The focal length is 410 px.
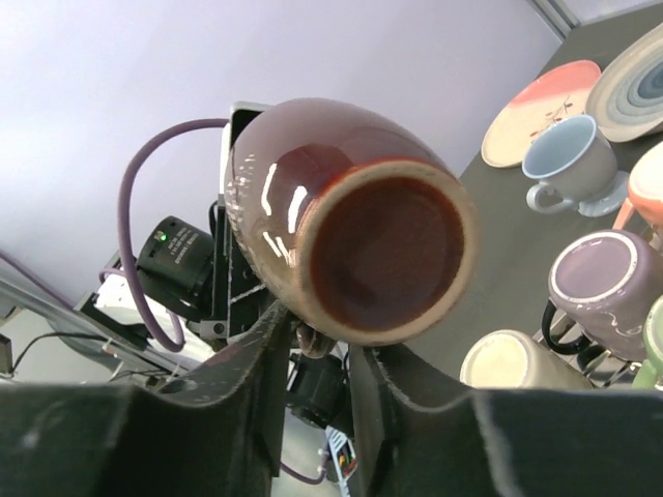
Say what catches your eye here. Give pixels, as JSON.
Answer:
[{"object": "handle", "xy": [315, 343]}]

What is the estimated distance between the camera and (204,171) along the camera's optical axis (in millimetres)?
732

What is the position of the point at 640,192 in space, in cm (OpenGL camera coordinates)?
(25.9, 5.0, -33.6)

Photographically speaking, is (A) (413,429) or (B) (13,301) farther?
(B) (13,301)

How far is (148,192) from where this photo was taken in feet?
2.380

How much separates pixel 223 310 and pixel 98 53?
0.633 m

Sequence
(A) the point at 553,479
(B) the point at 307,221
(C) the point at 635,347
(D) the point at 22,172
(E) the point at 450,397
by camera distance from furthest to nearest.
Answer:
(D) the point at 22,172, (C) the point at 635,347, (B) the point at 307,221, (E) the point at 450,397, (A) the point at 553,479

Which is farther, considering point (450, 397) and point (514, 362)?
point (514, 362)

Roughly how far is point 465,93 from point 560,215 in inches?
14.97

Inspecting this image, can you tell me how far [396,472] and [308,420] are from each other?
50.7cm

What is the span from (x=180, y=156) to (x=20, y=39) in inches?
11.19

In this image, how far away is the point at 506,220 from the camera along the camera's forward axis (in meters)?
0.602

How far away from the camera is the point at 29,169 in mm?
680

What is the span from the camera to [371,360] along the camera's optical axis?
0.091 metres

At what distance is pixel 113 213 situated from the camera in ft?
2.388

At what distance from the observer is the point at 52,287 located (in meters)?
0.743

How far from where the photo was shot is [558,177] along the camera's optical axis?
0.432m

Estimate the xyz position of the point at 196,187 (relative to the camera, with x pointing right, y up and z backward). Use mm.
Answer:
(-246, 117, -738)
